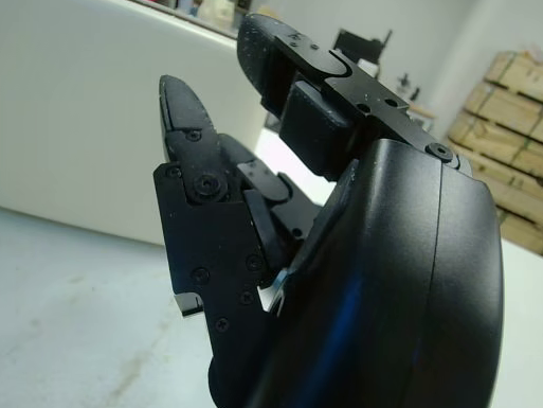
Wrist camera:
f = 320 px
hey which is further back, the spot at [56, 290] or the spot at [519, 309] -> the spot at [519, 309]
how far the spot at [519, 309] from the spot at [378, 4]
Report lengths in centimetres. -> 414.0 cm
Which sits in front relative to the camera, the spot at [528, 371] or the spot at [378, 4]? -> the spot at [528, 371]
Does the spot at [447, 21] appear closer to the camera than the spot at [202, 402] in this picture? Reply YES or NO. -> NO
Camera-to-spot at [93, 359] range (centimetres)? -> 16.7 cm
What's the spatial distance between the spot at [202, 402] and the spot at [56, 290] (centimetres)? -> 11.2 cm
